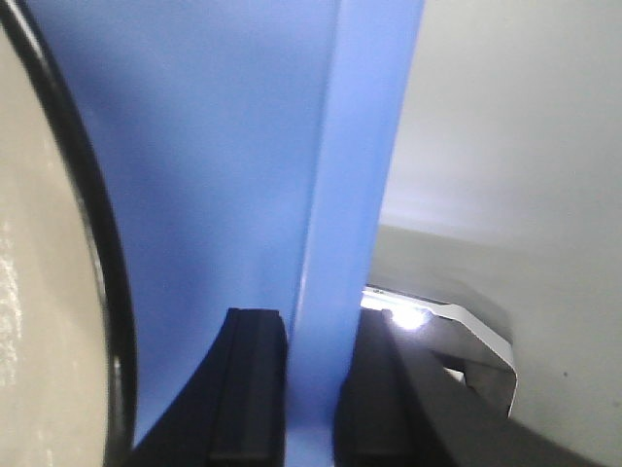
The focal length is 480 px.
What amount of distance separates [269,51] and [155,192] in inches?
2.11

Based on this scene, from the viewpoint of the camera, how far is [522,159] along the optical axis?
896 mm

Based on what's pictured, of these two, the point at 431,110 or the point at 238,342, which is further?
the point at 431,110

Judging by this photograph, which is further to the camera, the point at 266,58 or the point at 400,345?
the point at 266,58

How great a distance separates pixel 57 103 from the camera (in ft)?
0.394

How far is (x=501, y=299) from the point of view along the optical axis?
3.284 ft

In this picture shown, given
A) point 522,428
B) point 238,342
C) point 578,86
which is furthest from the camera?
point 578,86

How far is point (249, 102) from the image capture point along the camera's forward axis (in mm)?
137

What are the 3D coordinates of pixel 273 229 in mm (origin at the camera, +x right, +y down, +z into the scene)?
(-11, 3, 144)

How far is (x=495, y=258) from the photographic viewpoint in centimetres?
90.4

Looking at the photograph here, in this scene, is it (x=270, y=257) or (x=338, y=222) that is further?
(x=270, y=257)

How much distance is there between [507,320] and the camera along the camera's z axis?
104.1cm

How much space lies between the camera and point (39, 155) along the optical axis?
0.418 ft

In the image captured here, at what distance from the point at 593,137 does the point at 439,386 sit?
0.981 meters

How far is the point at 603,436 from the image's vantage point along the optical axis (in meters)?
1.078

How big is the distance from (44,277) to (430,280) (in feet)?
3.164

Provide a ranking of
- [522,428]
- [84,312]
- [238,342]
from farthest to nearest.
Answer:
[84,312] → [238,342] → [522,428]

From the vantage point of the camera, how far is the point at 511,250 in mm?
899

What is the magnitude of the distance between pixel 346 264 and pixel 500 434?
0.044 metres

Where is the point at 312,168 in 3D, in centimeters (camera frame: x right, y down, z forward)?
(0.1, -1.4, 13.7)

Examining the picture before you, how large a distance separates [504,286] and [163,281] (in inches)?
37.21

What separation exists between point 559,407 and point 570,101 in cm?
68.4

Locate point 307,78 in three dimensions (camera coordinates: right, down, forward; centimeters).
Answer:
(-0.1, -3.8, 13.3)
